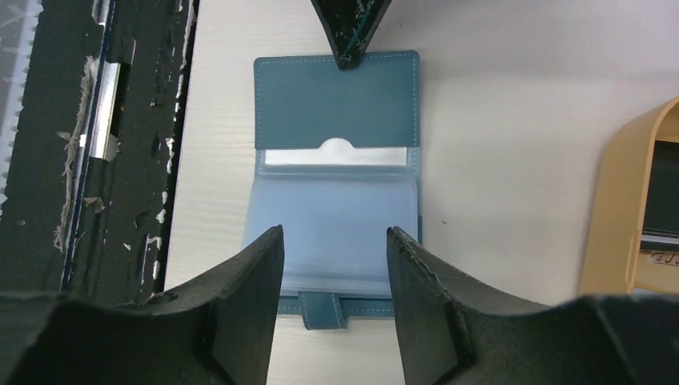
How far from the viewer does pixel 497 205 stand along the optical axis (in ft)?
0.679

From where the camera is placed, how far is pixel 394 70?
0.218 metres

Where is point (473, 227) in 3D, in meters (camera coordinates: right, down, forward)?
(0.081, 0.020, 0.206)

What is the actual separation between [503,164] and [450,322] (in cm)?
17.2

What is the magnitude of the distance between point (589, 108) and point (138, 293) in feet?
0.995

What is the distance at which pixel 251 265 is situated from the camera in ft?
0.320

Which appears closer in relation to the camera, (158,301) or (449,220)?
(158,301)

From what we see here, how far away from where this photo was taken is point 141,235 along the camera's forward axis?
222 millimetres

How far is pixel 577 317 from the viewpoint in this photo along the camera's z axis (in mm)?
35

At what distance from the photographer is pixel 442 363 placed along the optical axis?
70 mm

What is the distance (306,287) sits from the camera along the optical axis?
189mm

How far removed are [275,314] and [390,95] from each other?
0.499 feet

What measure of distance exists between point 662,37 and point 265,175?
0.860ft

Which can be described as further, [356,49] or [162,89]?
[162,89]

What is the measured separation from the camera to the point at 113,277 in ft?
0.718

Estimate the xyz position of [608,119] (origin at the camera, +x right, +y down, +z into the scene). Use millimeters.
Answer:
(165, -45, 209)
